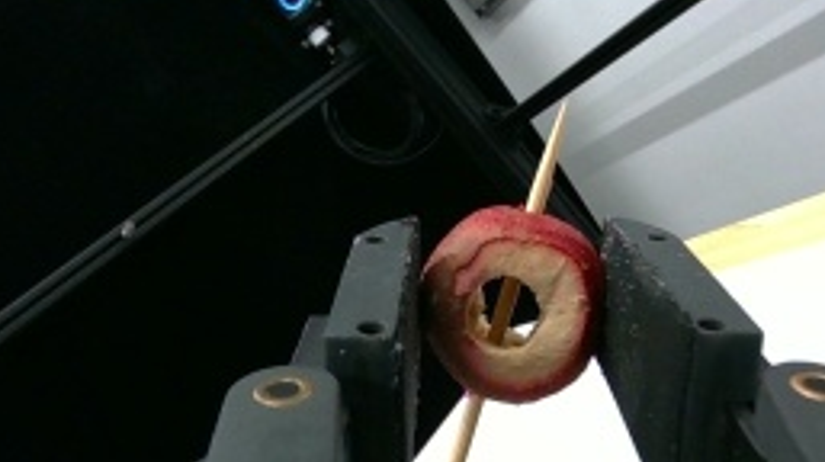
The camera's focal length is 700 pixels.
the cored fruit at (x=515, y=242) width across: 2.3 cm
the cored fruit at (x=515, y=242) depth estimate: 9.0 cm
